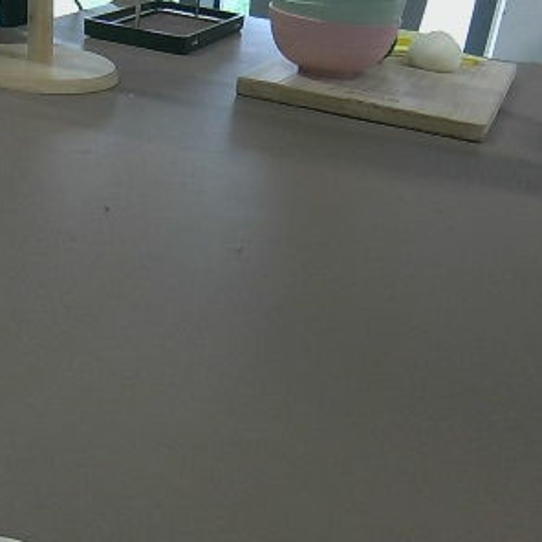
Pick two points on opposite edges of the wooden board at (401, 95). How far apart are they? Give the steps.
Actual size ≈ 25.8 cm
Edge pixels: (236, 87), (500, 101)
Size in the image = √((500 - 236)² + (101 - 87)²) = 264 px
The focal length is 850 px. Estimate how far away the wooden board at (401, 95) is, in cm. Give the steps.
Distance from the camera = focal length · actual size / size in the image = 850 · 25.8 / 264 = 83.1 cm
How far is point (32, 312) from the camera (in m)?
0.419
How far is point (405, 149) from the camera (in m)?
0.717
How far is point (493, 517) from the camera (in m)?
0.317
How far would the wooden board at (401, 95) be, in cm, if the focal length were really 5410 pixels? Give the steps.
Distance from the camera = focal length · actual size / size in the image = 5410 · 25.8 / 264 = 528.7 cm
